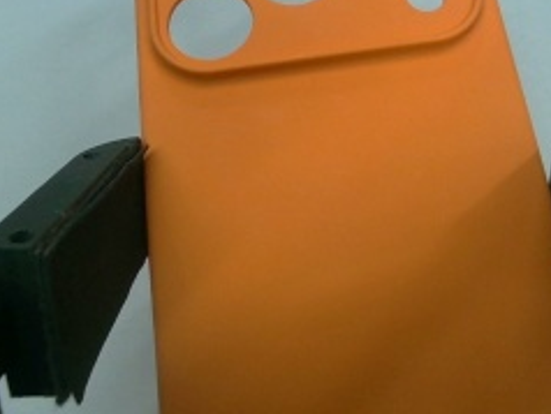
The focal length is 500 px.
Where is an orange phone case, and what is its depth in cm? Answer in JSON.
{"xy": [364, 290], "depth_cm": 7.9}
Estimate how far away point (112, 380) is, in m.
0.135
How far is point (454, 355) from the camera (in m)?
0.077
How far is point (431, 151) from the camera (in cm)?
8.5
